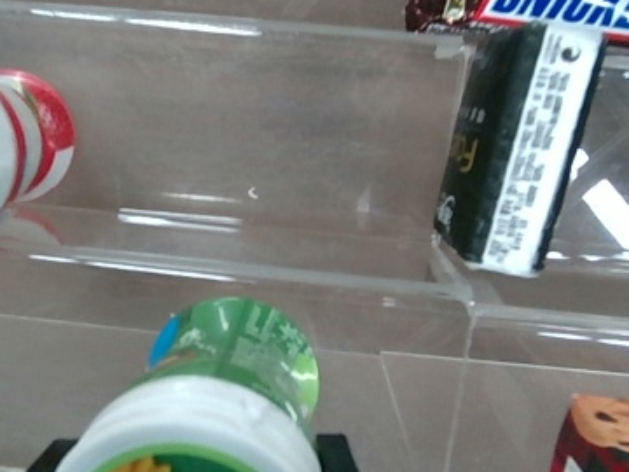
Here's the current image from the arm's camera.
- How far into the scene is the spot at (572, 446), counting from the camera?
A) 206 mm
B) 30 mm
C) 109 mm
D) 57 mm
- A) 206 mm
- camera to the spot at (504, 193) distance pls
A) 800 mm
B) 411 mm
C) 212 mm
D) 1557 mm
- C) 212 mm
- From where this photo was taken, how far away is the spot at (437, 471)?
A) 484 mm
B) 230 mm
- B) 230 mm
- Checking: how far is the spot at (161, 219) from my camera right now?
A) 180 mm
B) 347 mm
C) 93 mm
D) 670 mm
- B) 347 mm
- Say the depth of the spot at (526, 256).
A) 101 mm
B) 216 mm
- B) 216 mm
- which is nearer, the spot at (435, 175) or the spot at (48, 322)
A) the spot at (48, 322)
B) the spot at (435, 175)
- A) the spot at (48, 322)
